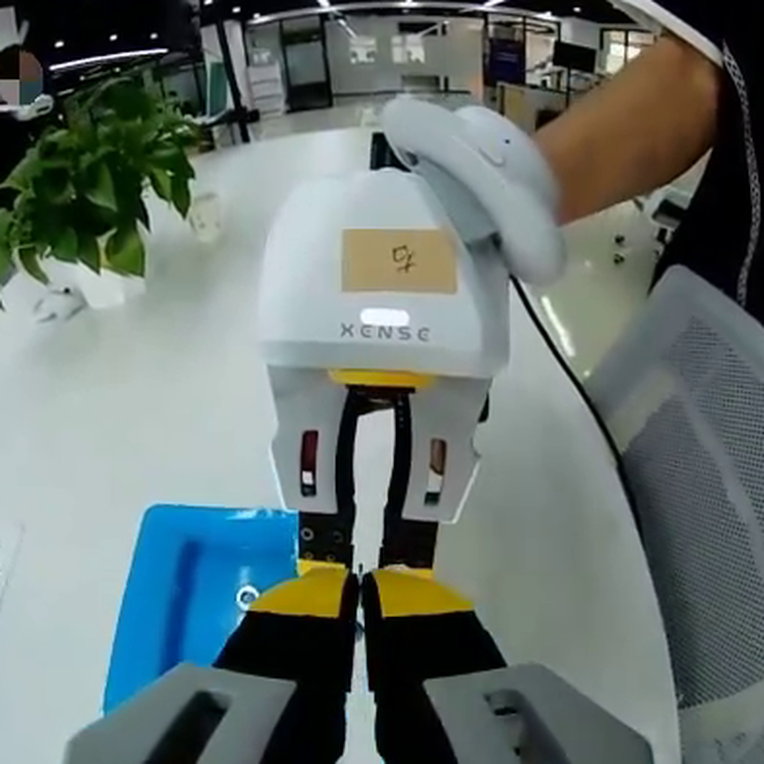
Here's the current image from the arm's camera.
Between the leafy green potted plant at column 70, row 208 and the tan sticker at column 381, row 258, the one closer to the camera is the tan sticker.
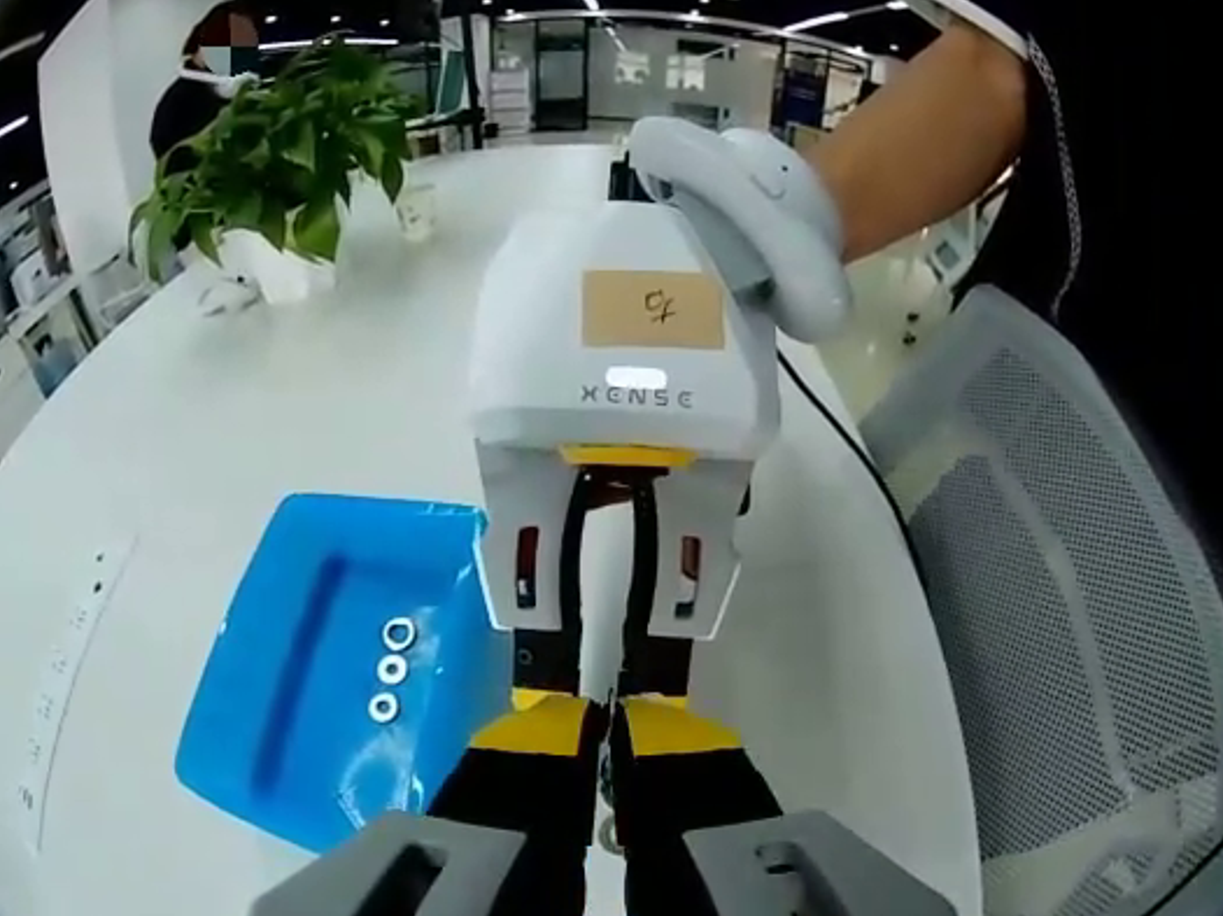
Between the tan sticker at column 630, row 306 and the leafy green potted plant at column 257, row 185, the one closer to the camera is the tan sticker.
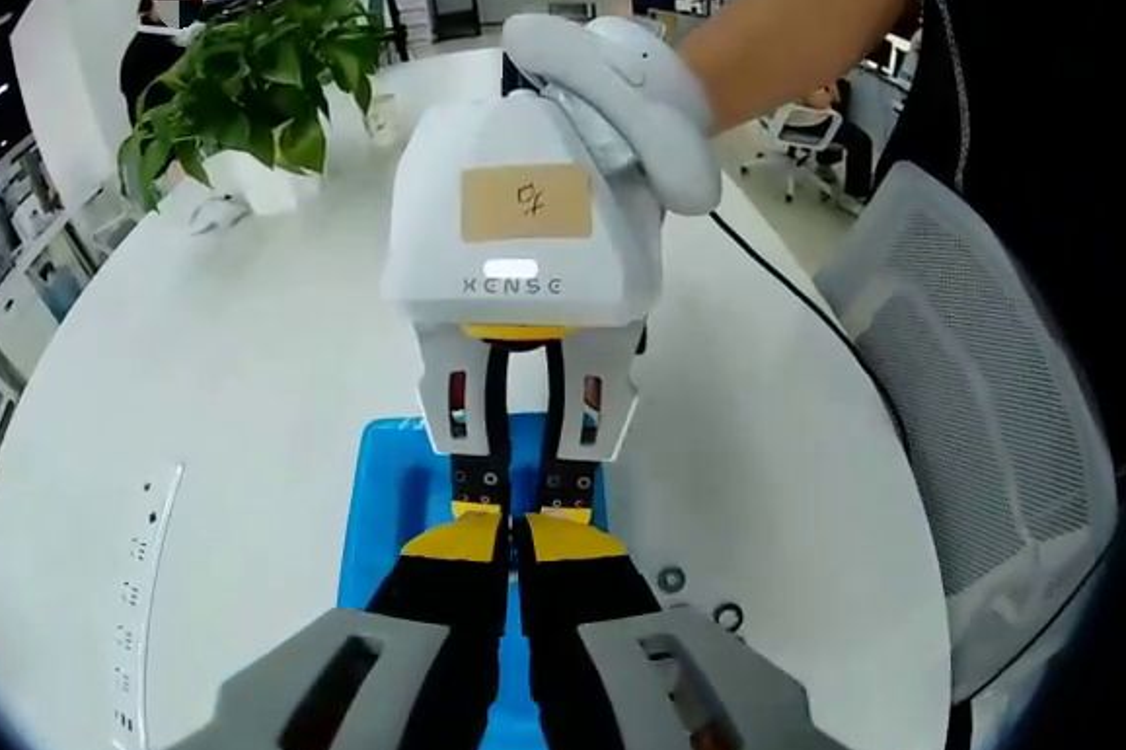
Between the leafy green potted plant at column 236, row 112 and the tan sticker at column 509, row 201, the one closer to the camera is the tan sticker.
